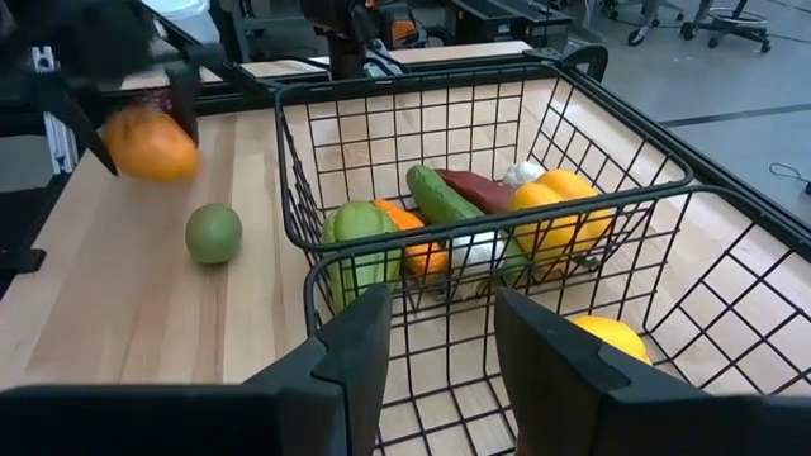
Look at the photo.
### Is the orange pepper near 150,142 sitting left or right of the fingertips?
left

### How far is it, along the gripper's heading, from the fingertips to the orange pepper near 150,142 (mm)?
272

